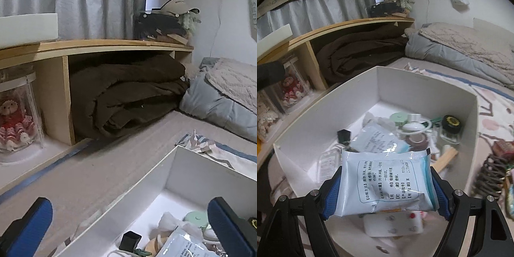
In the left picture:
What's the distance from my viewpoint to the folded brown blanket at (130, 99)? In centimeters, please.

around 52.1cm

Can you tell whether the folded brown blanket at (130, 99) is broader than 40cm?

no

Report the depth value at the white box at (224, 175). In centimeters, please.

around 33.3cm

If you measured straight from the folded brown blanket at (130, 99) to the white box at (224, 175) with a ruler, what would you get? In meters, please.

around 0.316m

